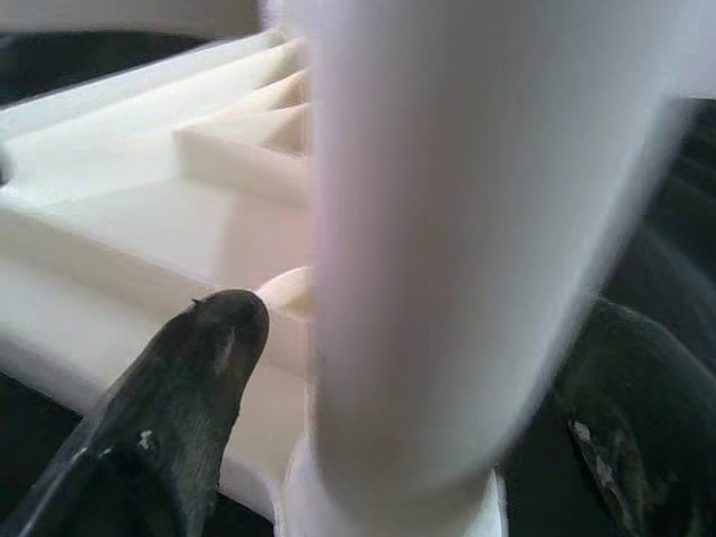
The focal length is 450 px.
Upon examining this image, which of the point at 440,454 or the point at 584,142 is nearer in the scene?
the point at 584,142

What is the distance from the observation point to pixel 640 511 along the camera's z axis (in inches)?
2.48

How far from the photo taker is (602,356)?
70mm

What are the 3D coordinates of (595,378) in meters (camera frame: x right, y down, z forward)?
(0.038, 0.018, 0.071)

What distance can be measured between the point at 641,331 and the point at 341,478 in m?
0.05

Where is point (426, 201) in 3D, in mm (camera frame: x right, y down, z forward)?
(7, -6, 47)

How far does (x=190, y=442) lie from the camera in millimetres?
64

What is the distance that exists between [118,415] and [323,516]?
0.04 m

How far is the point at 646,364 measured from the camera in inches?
2.58

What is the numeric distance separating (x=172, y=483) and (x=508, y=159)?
0.192 ft

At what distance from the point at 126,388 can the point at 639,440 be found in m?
0.07

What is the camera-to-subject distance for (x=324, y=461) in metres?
0.07

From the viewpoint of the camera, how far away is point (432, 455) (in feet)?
0.21

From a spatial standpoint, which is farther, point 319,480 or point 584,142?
point 319,480

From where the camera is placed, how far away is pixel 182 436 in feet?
0.21

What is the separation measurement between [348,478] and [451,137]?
2.13 inches

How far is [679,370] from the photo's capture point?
0.06 meters

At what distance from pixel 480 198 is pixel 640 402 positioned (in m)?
0.04

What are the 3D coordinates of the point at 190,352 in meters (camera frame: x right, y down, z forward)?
(-0.026, 0.014, 0.070)

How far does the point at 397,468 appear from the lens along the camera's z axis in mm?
65
